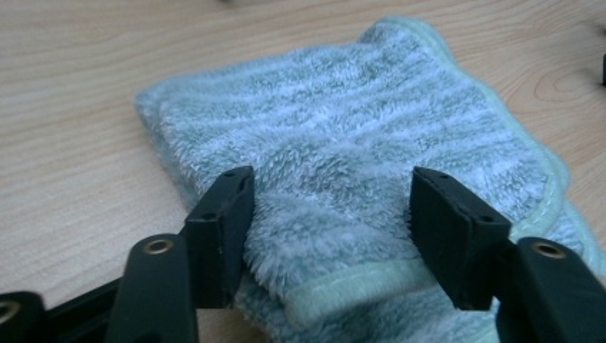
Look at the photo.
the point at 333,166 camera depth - 104 millimeters
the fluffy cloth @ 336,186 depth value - 100 millimeters
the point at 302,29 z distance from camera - 193 millimeters
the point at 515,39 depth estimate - 228 millimeters
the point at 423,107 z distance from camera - 143 millimeters
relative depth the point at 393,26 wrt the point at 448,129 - 32 millimeters
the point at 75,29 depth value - 163 millimeters
